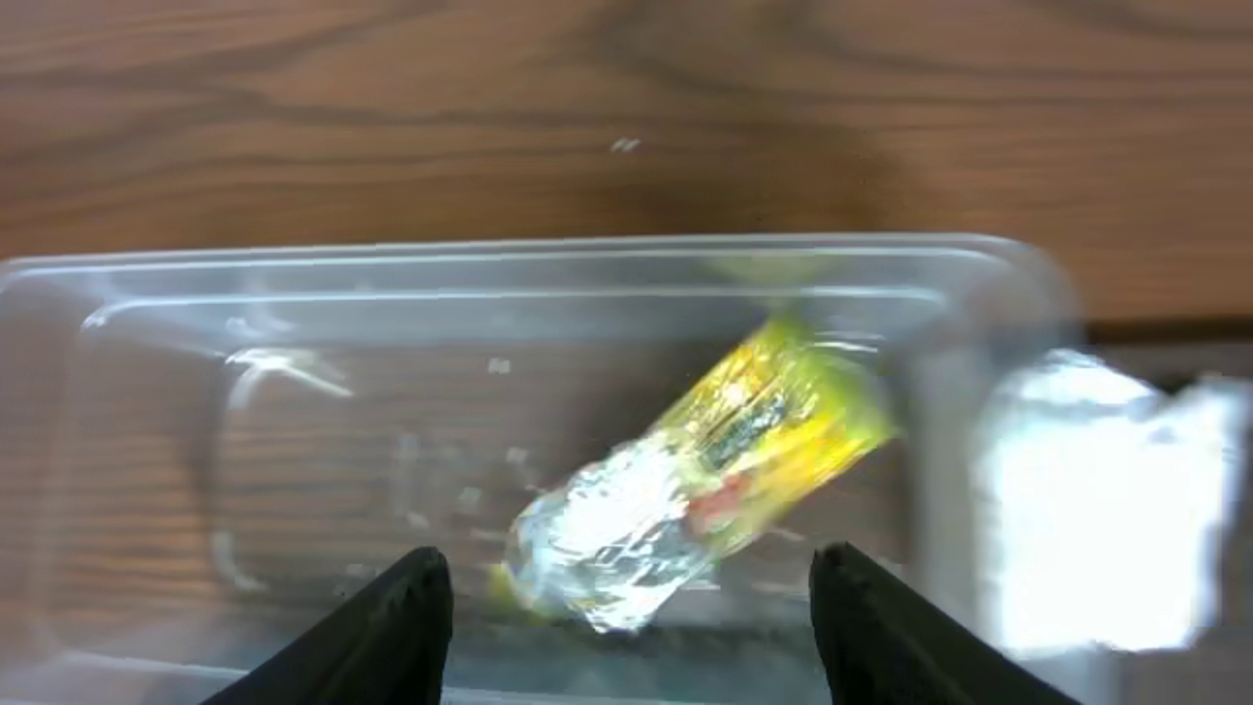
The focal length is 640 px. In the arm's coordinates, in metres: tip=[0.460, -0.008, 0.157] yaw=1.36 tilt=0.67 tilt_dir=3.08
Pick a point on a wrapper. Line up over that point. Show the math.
Wrapper: pixel (703, 480)
Where the gripper would land: (668, 528)
Gap right in the picture ≈ 0.012 m
Gap up in the picture ≈ 0.016 m
Picture right, in the arm's axes = (cos(yaw), sin(yaw)) = (cos(1.36), sin(1.36)) = (0.209, 0.978)
Picture up, in the arm's axes = (-sin(yaw), cos(yaw)) = (-0.978, 0.209)
Move = gap right × picture right + gap up × picture up = 0.012 × (0.209, 0.978) + 0.016 × (-0.978, 0.209) = (-0.013, 0.015) m
New position = tip + move = (0.460, -0.008) + (-0.013, 0.015) = (0.447, 0.007) m
Distance to move = √((-0.013)² + 0.015²) = 0.01985 m
Already lined up (within 0.02 m)? 0.01985 < 0.02, so yes
